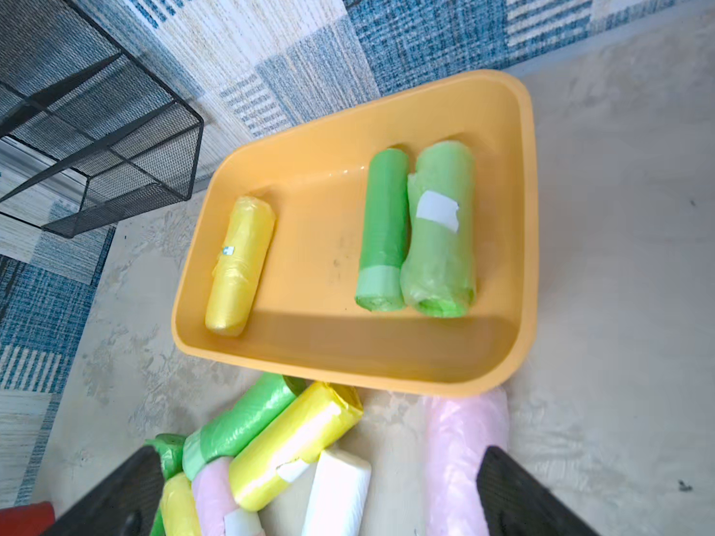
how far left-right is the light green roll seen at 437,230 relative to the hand 9.2 cm to the right
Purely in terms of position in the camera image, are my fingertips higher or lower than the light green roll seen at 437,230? lower
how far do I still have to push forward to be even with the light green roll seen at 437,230 18.9 cm
